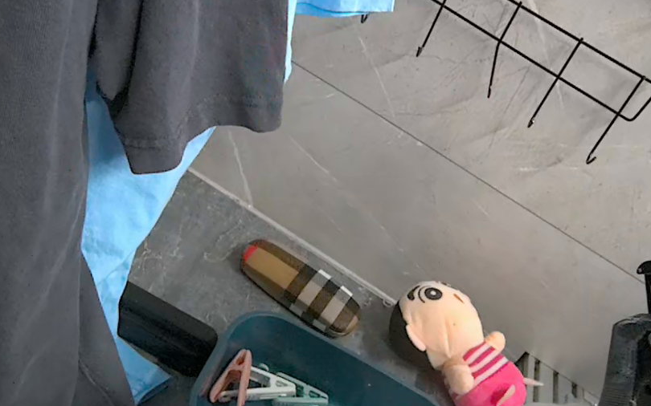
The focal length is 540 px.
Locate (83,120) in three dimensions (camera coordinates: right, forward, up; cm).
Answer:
(-13.4, 30.6, 4.2)

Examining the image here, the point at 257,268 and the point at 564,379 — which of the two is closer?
the point at 257,268

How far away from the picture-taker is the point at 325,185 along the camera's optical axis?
2.588 ft

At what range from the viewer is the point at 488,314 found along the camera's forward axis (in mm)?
766

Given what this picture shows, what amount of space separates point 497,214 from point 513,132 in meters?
0.10

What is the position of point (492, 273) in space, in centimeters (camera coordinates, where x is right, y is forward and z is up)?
(23.3, 74.1, -9.3)

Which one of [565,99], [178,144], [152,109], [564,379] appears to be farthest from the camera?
[564,379]

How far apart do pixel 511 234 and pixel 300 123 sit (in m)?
0.32

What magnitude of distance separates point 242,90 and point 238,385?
289 millimetres

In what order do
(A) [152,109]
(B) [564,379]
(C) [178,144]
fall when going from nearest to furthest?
(A) [152,109] < (C) [178,144] < (B) [564,379]

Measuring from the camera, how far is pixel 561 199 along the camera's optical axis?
2.199ft

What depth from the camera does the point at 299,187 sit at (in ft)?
2.64

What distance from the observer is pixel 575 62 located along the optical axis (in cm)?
60.9

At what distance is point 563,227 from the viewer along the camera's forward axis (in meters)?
0.68

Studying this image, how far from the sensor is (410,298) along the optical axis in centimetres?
62.9

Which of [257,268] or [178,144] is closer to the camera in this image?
[178,144]

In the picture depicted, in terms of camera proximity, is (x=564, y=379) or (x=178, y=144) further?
(x=564, y=379)

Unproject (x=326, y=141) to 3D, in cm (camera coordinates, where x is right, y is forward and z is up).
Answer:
(0.3, 76.3, 7.8)

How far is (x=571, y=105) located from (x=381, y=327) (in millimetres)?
333

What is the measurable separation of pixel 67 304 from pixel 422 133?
48.1 cm

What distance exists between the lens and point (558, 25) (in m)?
0.60

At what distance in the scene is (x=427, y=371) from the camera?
64.5 centimetres

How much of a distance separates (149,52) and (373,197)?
502 millimetres
